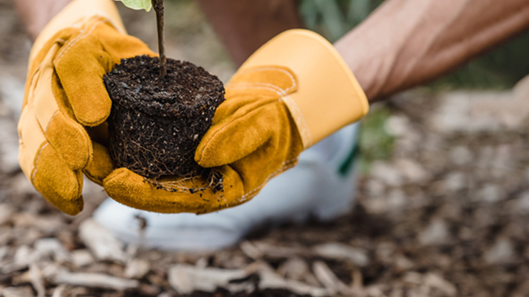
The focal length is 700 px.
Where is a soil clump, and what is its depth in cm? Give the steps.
Location: (159, 115)
Edge pixels: (146, 177), (172, 60)
Span in pixels = √((172 - 146)² + (177 - 60)²) = 120 px
Real span ≈ 9.1 cm
Depth = focal length · real span / span in pixels = 700 · 9.1 / 120 = 53.1 cm
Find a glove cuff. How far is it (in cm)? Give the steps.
Location: (314, 82)
Edge pixels: (276, 36), (345, 125)
Span in pixels = √((345 - 276)² + (125 - 36)²) = 113 px
Real span ≈ 9.5 cm
Depth = focal length · real span / span in pixels = 700 · 9.5 / 113 = 58.8 cm
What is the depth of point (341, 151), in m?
0.92
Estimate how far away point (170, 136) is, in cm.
52.7
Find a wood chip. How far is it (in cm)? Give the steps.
Location: (94, 280)
Edge pixels: (54, 277), (138, 284)
Span in pixels = √((138 - 54)² + (284 - 277)²) = 84 px
Real span ≈ 8.3 cm
Depth = focal length · real span / span in pixels = 700 · 8.3 / 84 = 69.2 cm
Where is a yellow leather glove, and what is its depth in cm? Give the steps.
Location: (258, 126)
Edge pixels: (140, 209), (343, 62)
Span in pixels = √((343 - 140)² + (209 - 62)²) = 251 px
Real span ≈ 20.5 cm
Depth = focal length · real span / span in pixels = 700 · 20.5 / 251 = 57.2 cm
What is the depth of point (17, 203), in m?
0.86
